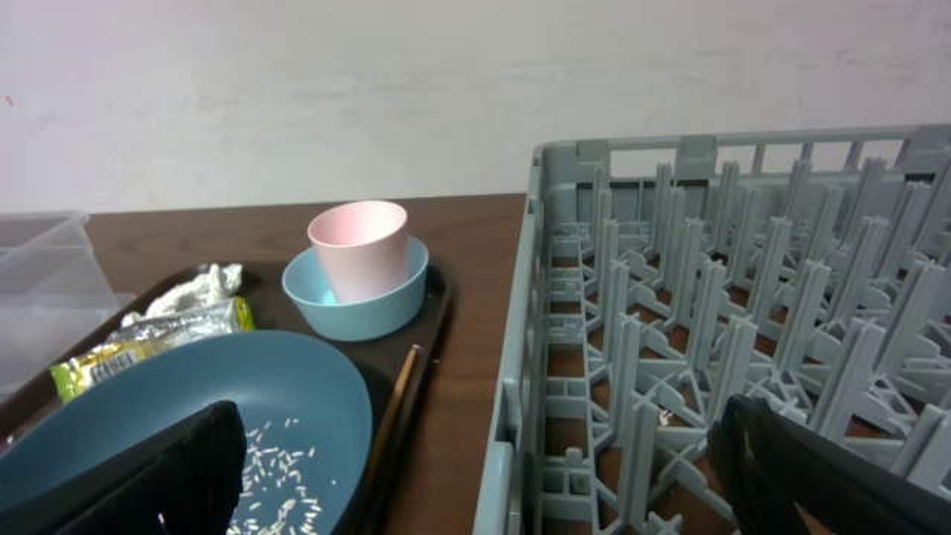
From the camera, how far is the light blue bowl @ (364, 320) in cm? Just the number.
36.1
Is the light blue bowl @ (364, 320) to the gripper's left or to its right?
left
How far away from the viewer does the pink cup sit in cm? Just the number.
39.1
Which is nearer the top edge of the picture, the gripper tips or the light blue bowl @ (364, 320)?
the light blue bowl @ (364, 320)
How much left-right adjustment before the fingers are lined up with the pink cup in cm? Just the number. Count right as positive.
-8.6
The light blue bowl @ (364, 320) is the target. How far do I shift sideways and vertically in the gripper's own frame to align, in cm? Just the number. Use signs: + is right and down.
[-8.1, 11.6]
